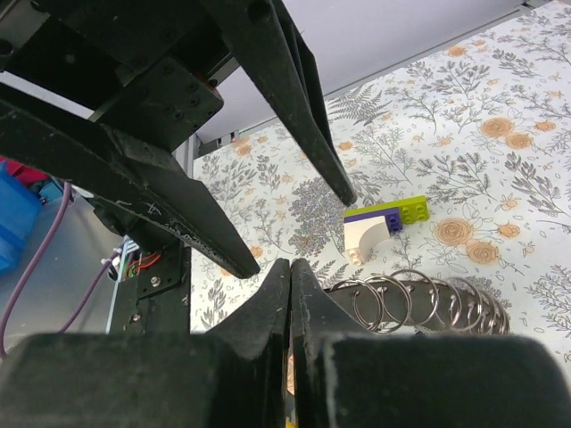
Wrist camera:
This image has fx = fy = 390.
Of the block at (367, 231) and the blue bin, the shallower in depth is the block.
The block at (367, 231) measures four centimetres across.
